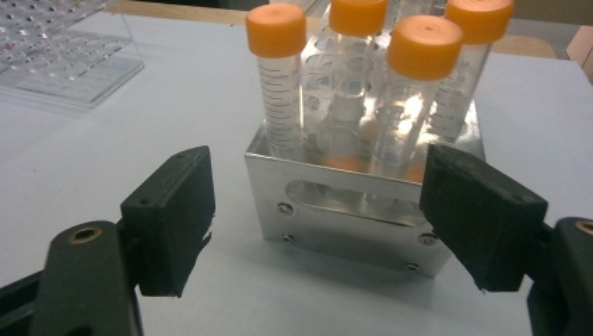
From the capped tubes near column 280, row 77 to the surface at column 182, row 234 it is 6.6 centimetres.
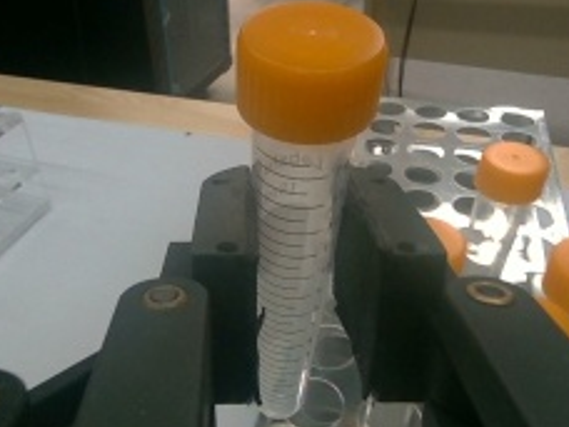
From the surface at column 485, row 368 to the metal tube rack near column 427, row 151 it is 23.9 centimetres.
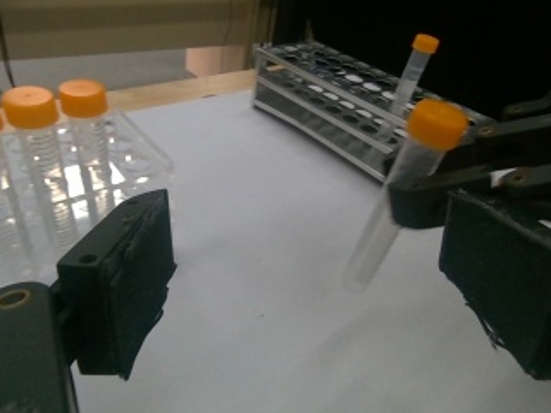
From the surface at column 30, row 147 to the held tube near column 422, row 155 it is 17.3 centimetres.
